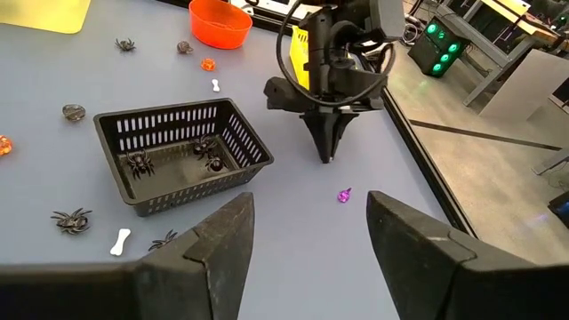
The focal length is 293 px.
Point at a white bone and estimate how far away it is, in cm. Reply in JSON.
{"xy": [120, 240], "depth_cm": 26.3}
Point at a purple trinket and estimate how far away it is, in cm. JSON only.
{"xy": [344, 195], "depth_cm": 39.5}
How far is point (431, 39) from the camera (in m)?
3.308
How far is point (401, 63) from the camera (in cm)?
321.2
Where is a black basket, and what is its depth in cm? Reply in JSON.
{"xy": [182, 151], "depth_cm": 35.6}
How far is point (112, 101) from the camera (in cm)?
37.2
